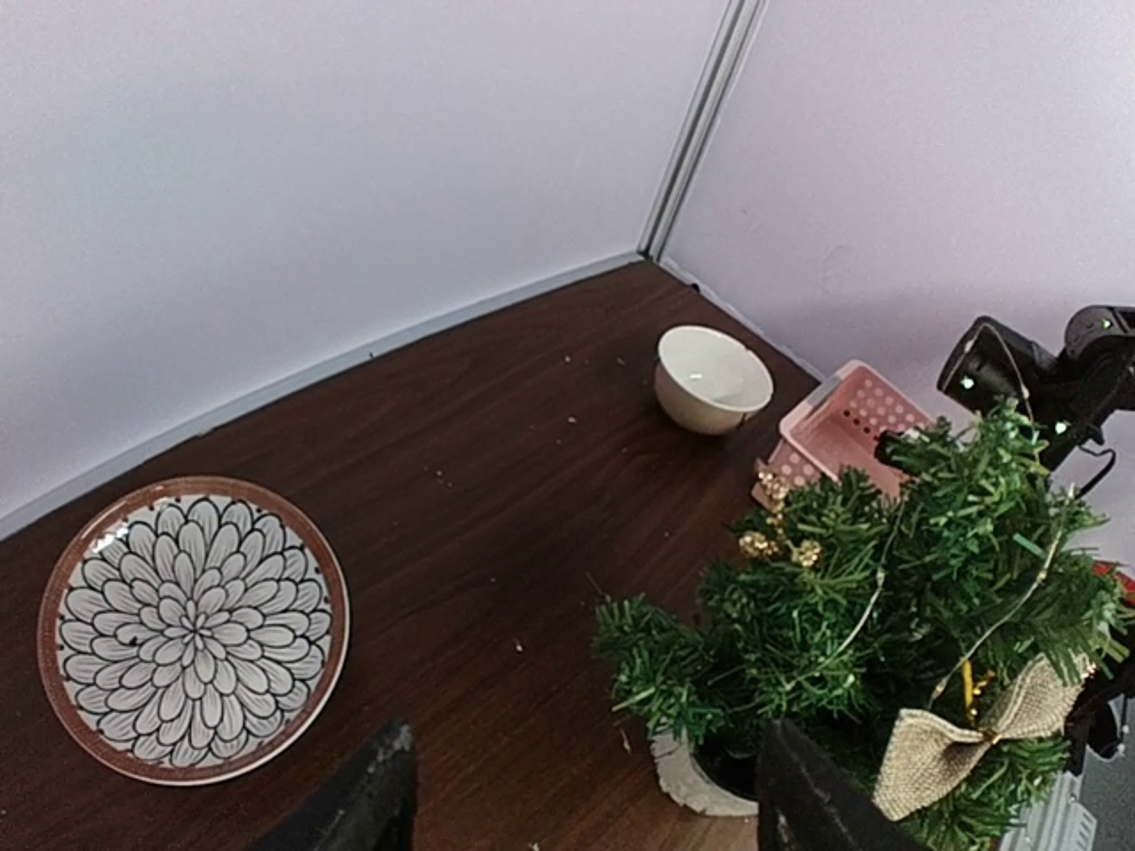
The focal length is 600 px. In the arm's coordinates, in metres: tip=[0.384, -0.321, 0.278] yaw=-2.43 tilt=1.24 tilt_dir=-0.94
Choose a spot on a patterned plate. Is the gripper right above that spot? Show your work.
Patterned plate: pixel (195, 616)
Spot straight below the gripper: below the image
Offset right in the image ≈ -0.195 m
Offset up in the image ≈ 0.117 m
Image right, in the arm's axes = (cos(yaw), sin(yaw)) = (cos(-2.43), sin(-2.43)) = (-0.757, -0.653)
Image up, in the arm's axes = (-sin(yaw), cos(yaw)) = (0.653, -0.757)
Move = offset right × image right + offset up × image up = -0.195 × (-0.757, -0.653) + 0.117 × (0.653, -0.757) = (0.224, 0.039) m
Target = tip + move = (0.384, -0.321) + (0.224, 0.039) = (0.608, -0.282) m
Length of the move = √(0.224² + 0.039²) = 0.227 m
Lined up (within 0.02 m)? 0.227 ≥ 0.02, so no
